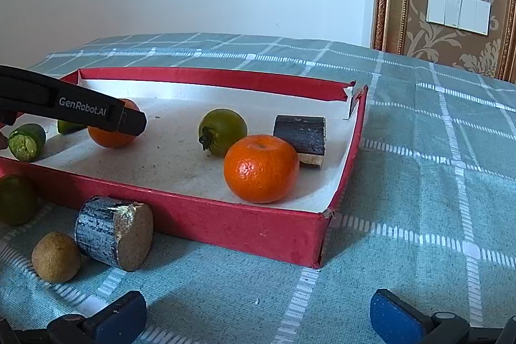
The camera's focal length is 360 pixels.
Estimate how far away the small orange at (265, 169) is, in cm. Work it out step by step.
Physical span ~ 4.3 cm
Edges: (224, 169), (299, 169)
Span in pixels = 299 - 224 = 75 px
Distance = focal length * physical span / span in pixels = 360 * 4.3 / 75 = 20.6 cm
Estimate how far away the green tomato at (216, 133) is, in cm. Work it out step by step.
Physical span ~ 3.3 cm
Edges: (203, 146), (237, 114)
Span in pixels = sqrt((237 - 203)**2 + (146 - 114)**2) = 47 px
Distance = focal length * physical span / span in pixels = 360 * 3.3 / 47 = 25.3 cm
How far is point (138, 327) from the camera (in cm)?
12.0
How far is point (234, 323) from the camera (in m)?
0.15
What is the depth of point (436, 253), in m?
0.18
